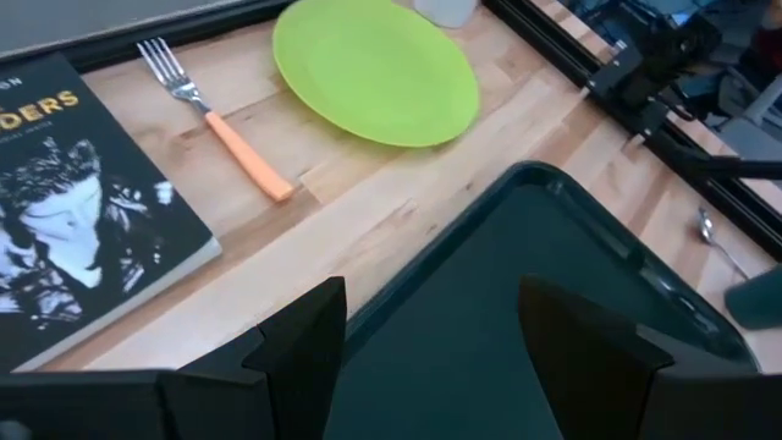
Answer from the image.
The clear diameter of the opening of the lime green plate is 23.6 cm.
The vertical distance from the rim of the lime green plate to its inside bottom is 1.4 cm.
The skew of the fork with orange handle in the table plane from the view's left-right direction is 45 deg.
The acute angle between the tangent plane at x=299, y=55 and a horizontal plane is 20 deg.
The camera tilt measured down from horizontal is 54 deg.
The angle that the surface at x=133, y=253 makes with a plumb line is 79 deg.
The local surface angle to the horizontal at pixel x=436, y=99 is 6 deg.
